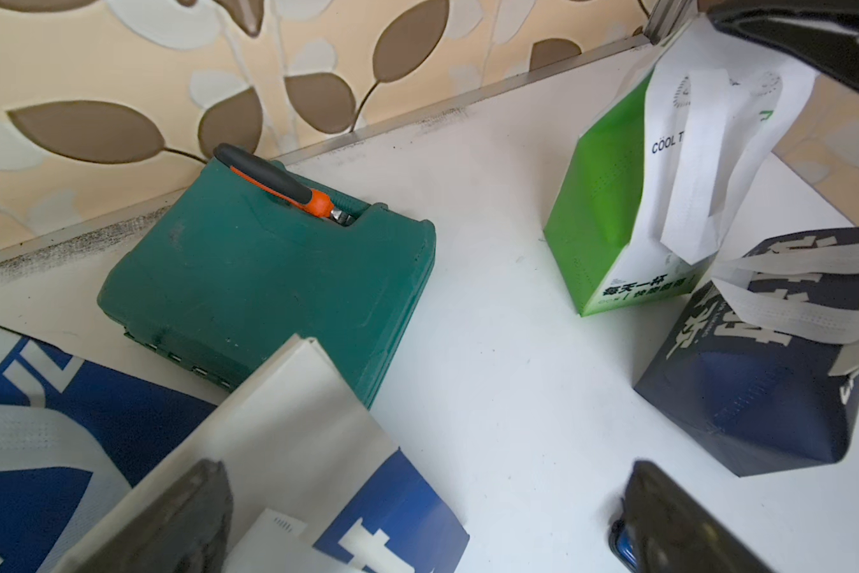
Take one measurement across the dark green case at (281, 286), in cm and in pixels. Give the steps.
Real size ~ 24.2 cm
Edge pixels: (146, 235), (402, 333)
Apparent size = sqrt((402 - 146)**2 + (333 - 235)**2) = 274 px
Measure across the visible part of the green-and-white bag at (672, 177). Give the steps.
Real size ~ 11.6 cm
Edge pixels: (590, 128), (734, 214)
Apparent size = sqrt((734 - 590)**2 + (214 - 128)**2) = 168 px
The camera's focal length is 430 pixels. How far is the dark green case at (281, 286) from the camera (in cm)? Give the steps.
Distance = focal length * real size / apparent size = 430 * 24.2 / 274 = 38.0 cm
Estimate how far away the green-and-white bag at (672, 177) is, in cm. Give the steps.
Distance = focal length * real size / apparent size = 430 * 11.6 / 168 = 29.7 cm
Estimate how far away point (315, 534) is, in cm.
15.3
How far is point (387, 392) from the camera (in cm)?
37.4
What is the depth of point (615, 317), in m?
0.421
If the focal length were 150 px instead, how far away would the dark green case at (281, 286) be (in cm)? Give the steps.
Distance = focal length * real size / apparent size = 150 * 24.2 / 274 = 13.2 cm
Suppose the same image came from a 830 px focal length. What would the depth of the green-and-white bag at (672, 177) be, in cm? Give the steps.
Distance = focal length * real size / apparent size = 830 * 11.6 / 168 = 57.3 cm
